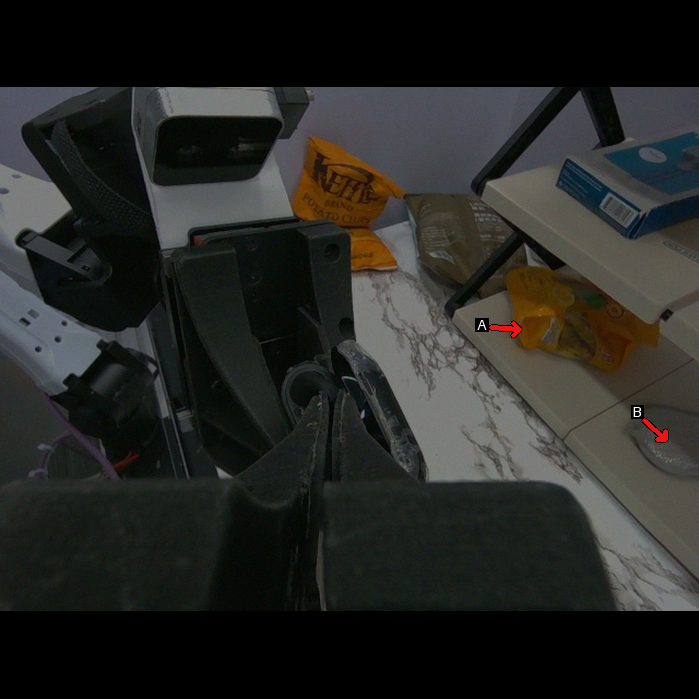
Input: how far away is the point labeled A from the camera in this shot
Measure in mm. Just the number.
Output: 561
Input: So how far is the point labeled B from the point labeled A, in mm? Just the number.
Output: 204
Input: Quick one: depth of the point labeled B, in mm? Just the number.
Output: 483
